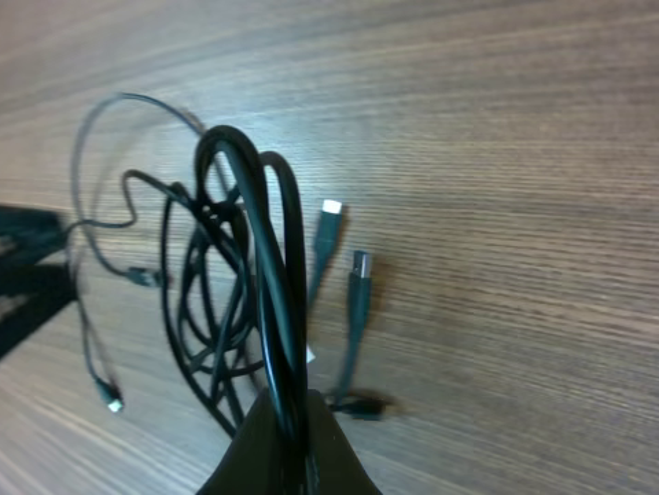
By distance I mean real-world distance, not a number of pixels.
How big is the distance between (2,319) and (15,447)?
1.104ft

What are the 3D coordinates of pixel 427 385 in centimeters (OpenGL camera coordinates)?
(4.9, -6.9, -22.9)

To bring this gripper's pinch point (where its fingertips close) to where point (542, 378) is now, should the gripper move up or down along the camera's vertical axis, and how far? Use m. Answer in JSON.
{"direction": "down", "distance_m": 0.024}

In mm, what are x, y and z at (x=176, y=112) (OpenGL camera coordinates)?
(-113, 100, -320)

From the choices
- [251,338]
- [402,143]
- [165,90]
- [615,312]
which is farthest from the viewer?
[165,90]

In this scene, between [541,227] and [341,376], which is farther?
[341,376]

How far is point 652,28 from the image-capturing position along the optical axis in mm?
199

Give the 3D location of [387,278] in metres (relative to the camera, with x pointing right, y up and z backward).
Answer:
(0.031, -0.017, -0.241)

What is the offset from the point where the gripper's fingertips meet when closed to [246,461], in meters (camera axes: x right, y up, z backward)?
(-0.004, 0.004, 0.032)

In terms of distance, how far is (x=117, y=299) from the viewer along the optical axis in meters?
0.34

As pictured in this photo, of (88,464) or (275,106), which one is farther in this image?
(88,464)

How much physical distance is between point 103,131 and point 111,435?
0.24 meters

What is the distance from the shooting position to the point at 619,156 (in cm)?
20.1

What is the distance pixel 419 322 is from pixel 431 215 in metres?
0.06

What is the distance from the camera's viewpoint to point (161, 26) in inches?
13.18

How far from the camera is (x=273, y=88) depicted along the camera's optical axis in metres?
0.28

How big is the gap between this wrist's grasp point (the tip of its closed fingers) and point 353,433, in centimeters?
16.5

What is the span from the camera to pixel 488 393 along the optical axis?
0.22 metres

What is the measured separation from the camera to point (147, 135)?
332 mm

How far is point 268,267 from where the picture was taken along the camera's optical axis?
0.276ft

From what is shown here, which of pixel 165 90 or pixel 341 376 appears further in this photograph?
pixel 165 90

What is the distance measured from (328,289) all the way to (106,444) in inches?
8.95

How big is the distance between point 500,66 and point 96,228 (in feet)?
1.02

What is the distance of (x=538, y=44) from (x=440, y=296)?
0.422 feet

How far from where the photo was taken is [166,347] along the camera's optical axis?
309 millimetres

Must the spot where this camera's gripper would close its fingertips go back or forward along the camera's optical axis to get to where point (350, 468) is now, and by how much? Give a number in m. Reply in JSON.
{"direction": "back", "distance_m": 0.033}

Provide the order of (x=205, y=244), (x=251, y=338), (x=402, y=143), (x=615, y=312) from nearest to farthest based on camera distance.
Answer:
1. (x=615, y=312)
2. (x=402, y=143)
3. (x=251, y=338)
4. (x=205, y=244)
